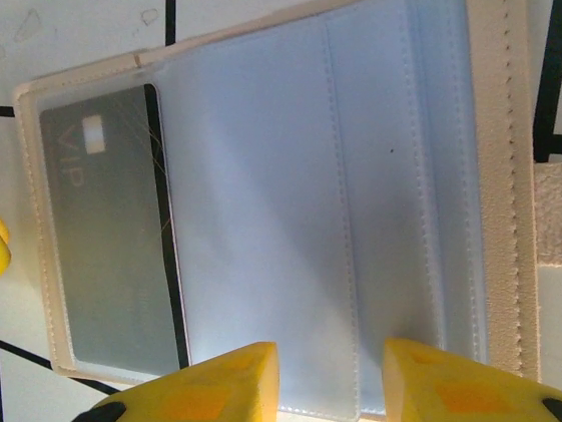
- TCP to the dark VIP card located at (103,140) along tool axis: 5.0 cm.
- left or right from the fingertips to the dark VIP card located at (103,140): Left.
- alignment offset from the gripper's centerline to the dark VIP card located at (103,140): Left: 6.9 cm; up: 3.9 cm.
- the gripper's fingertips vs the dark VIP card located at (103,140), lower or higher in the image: Lower.
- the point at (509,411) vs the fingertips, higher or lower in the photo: Lower.
